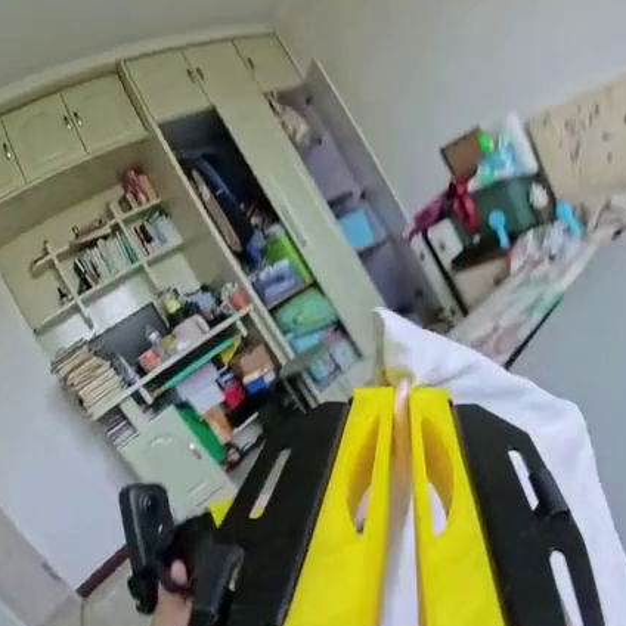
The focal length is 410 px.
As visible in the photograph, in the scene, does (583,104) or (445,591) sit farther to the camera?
(583,104)

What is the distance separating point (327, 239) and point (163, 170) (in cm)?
149.3

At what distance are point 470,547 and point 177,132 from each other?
3.793 meters

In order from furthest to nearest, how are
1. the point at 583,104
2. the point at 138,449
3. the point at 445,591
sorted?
1. the point at 138,449
2. the point at 583,104
3. the point at 445,591

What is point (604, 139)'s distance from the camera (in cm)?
207.0

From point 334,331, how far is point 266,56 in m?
2.548

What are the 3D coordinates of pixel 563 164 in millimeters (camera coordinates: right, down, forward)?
(1538, -1037, 2337)

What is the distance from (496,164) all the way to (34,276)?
367.6cm

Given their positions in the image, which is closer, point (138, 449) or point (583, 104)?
point (583, 104)

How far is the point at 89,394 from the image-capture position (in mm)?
2868

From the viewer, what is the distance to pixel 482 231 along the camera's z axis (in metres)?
2.725

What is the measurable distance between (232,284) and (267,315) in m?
0.393

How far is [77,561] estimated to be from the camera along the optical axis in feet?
9.653

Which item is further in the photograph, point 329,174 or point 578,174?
point 329,174

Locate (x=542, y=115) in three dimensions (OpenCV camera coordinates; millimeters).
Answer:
(1374, -1337, 2308)

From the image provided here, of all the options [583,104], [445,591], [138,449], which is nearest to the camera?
[445,591]

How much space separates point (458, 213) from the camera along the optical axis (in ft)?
9.272

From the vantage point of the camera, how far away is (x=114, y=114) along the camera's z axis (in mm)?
3154

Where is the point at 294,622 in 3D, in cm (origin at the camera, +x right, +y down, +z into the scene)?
(-0.5, 4.9, 5.5)

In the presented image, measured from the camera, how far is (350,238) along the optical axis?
146.34 inches

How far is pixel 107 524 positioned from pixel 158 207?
2740 millimetres

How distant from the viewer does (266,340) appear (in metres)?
3.394

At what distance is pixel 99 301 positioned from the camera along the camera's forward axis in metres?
3.422
